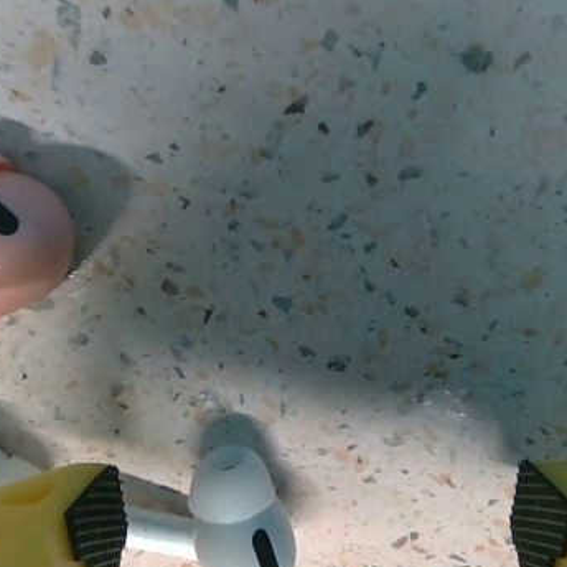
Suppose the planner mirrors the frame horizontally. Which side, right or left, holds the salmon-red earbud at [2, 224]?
right
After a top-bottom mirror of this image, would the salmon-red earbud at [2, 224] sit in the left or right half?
left
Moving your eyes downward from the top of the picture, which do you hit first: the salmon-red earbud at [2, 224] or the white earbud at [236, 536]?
the salmon-red earbud
